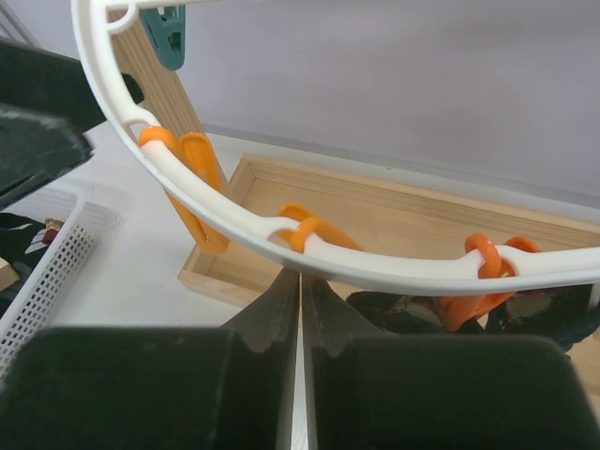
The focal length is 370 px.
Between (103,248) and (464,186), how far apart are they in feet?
2.018

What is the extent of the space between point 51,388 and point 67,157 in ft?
0.313

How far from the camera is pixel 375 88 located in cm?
53.4

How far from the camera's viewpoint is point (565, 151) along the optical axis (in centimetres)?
51.9

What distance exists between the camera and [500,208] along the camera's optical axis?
0.516 meters

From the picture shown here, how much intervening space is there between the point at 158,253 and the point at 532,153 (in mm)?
600

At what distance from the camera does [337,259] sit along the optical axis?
104 mm

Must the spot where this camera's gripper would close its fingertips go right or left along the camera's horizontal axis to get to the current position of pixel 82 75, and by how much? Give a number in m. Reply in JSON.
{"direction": "left", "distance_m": 0.104}

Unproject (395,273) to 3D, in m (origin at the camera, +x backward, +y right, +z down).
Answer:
(-0.103, 0.027, 0.012)

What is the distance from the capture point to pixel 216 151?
0.701m

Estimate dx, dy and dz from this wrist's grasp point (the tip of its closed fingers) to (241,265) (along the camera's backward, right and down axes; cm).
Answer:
(-41.2, -9.1, 3.8)

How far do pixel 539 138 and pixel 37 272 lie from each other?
2.346 feet

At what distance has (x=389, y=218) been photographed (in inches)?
22.61

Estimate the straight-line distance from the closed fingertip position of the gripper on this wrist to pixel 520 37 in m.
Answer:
0.431

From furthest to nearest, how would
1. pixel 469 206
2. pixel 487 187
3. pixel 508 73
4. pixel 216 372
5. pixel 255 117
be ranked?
1. pixel 255 117
2. pixel 487 187
3. pixel 469 206
4. pixel 508 73
5. pixel 216 372

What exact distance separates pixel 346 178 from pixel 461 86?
0.202 m

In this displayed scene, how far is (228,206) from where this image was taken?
10.6 cm

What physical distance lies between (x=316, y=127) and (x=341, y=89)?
0.342ft

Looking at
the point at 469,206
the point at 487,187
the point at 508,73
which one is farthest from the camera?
the point at 487,187

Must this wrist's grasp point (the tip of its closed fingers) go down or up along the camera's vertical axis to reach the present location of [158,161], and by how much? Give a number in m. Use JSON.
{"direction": "up", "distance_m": 0.038}

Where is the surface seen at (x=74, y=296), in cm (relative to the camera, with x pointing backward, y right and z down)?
(-57.5, -36.0, 10.6)

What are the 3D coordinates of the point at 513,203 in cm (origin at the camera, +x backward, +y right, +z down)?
(-57.1, 33.3, -4.1)

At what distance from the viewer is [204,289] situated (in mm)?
509

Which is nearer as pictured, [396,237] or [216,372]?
[216,372]

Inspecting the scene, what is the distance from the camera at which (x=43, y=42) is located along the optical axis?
2.327 feet

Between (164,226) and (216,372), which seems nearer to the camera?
(216,372)

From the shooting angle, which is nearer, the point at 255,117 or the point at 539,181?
the point at 539,181
